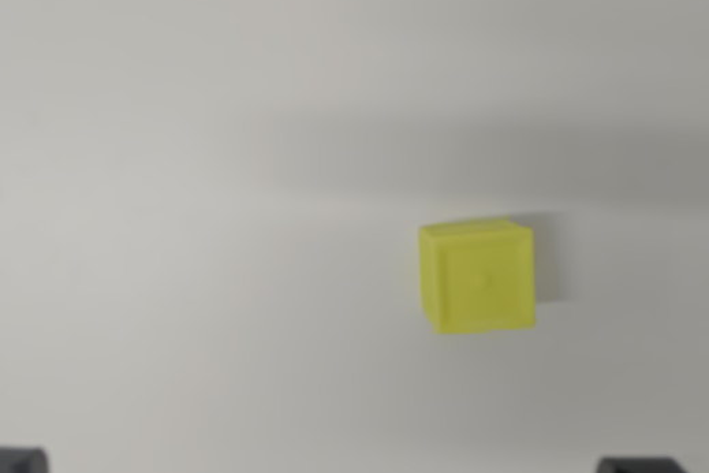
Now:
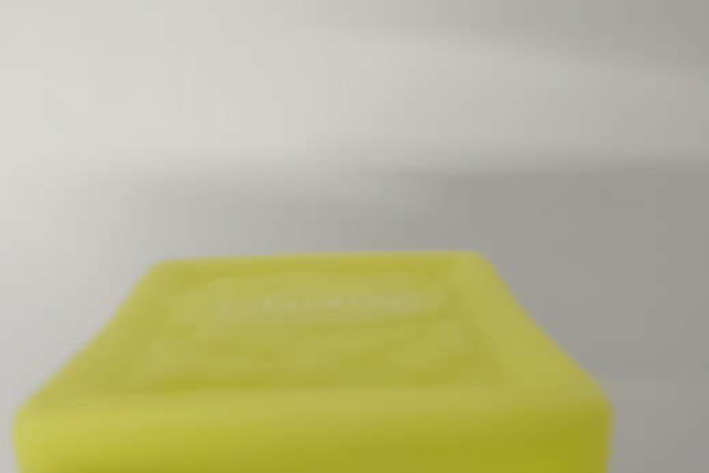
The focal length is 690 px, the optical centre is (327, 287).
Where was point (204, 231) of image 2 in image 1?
[410, 234]
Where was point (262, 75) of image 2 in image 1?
[436, 166]
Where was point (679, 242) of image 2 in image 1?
[622, 225]
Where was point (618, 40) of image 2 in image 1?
[585, 142]
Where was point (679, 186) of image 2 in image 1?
[618, 201]
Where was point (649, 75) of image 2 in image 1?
[600, 155]
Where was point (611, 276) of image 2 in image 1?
[593, 243]
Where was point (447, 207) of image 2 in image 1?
[518, 216]
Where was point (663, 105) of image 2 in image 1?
[607, 167]
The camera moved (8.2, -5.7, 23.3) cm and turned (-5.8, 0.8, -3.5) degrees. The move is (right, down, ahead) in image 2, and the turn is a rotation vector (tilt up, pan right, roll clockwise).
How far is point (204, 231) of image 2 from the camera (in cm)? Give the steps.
In image 1: (410, 234)
Lens distortion: small
Corrected for the turn = (410, 234) rotated by (5.8, -0.8, 3.5) degrees = (406, 168)
Disparity in x = 406 - 204 = 202 px
Pixels from centre = 406 - 327 = 79 px
Depth = (focal length * move right - pixels from centre * move ahead) / disparity = (690 * 8.2 - 79 * 23.3) / 202 = (5658 - 1840.7) / 202 = 3817.3 / 202 = 18.9 cm
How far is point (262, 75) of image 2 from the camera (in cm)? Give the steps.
In image 1: (436, 166)
Lens distortion: small
Corrected for the turn = (436, 166) rotated by (5.8, -0.8, 3.5) degrees = (438, 100)
Disparity in x = 438 - 262 = 176 px
Pixels from centre = 438 - 327 = 111 px
Depth = (focal length * move right - pixels from centre * move ahead) / disparity = (690 * 8.2 - 111 * 23.3) / 176 = (5658 - 2586.3) / 176 = 3071.7 / 176 = 17.5 cm
